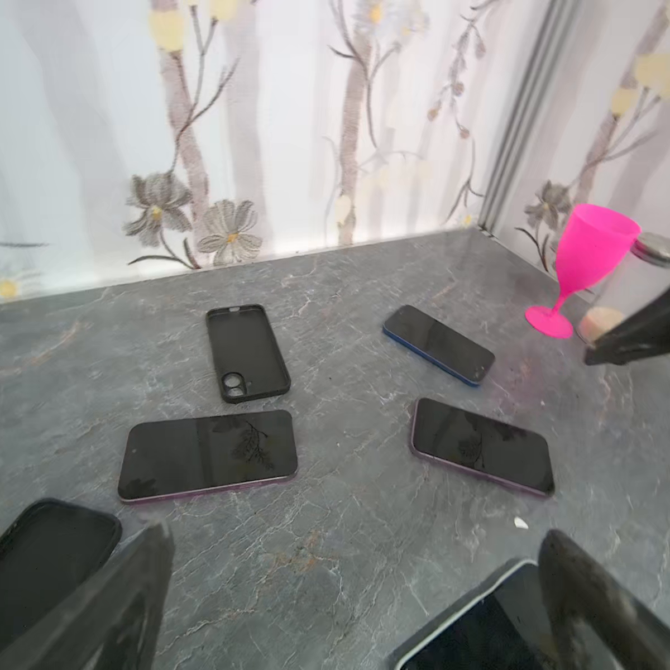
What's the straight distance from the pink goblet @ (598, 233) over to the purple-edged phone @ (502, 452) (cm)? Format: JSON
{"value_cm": 28.8}

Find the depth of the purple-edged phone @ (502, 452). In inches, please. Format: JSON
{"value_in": 15.3}

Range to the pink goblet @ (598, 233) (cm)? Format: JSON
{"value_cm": 46.9}

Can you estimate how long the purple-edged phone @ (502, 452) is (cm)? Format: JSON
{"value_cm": 14.6}

